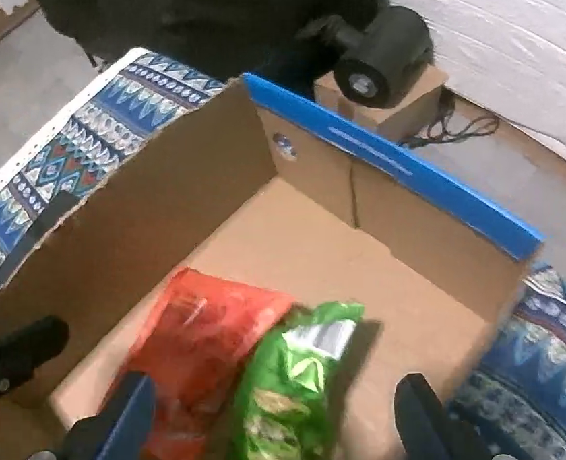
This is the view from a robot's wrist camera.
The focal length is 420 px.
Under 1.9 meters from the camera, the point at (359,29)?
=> Yes.
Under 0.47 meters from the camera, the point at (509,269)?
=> Yes.
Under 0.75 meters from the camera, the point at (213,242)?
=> Yes.
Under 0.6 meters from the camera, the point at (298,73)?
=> No.
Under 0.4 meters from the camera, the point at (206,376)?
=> Yes.
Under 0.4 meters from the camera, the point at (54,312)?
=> Yes.
